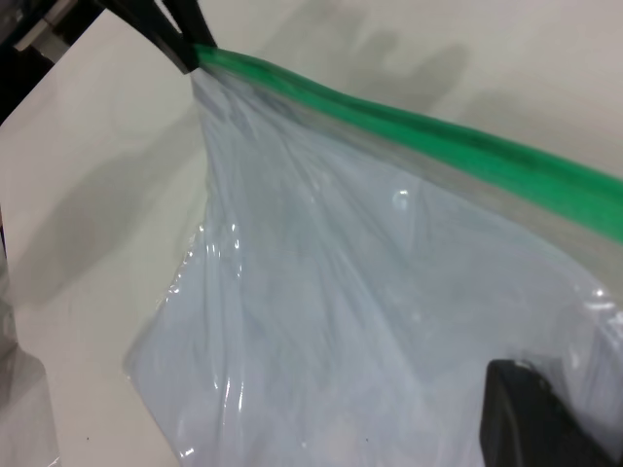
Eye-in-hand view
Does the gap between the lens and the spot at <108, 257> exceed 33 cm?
yes
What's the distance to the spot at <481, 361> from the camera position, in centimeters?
around 21.8 cm
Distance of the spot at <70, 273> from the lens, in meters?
around 0.501 m
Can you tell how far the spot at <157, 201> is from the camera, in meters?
around 0.469 m
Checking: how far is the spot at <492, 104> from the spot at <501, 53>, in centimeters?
around 3.2 cm
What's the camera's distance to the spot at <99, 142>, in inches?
around 22.8 in
